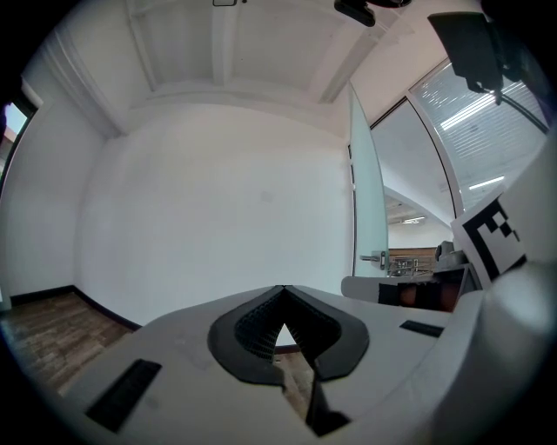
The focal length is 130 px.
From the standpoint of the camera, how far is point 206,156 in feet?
3.44

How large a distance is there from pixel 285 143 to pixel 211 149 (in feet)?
2.45

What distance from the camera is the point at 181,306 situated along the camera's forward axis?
81.1 cm

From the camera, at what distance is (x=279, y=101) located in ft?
5.15

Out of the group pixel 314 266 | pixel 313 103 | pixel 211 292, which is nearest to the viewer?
pixel 211 292

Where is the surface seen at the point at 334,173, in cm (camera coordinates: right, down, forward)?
(60.9, -52.8, 137.5)

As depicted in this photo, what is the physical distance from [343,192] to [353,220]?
32.8 cm

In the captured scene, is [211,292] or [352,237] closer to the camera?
[211,292]

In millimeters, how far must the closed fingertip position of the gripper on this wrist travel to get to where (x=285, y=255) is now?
1020

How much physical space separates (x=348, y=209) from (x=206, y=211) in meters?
1.39

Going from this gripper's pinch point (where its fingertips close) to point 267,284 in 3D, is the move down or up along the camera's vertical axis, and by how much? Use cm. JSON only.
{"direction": "down", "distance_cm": 48.5}

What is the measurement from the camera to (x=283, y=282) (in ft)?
3.47

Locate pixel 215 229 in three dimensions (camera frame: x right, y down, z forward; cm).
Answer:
(-52.3, 7.2, 98.7)

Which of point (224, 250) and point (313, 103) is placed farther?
point (313, 103)

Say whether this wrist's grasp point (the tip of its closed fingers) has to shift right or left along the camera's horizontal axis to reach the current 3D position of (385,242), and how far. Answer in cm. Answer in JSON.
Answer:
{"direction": "right", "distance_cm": 38.8}

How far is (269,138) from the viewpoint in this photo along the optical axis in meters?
1.24

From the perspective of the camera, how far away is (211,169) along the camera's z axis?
1.04 meters

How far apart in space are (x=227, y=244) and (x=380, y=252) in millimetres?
993

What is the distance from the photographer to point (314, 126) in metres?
1.44

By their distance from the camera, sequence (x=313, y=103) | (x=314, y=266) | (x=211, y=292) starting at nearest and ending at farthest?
(x=211, y=292), (x=314, y=266), (x=313, y=103)

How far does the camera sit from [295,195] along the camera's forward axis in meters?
1.21

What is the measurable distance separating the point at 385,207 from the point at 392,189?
7.049 feet

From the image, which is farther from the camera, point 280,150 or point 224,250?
point 280,150

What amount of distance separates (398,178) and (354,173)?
1542 millimetres

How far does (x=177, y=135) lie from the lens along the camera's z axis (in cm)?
99.5

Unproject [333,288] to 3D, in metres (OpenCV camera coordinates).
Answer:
(0.527, 0.687, 1.164)

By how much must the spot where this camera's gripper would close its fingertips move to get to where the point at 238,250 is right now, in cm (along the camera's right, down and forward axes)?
(-34.9, 19.3, 89.7)
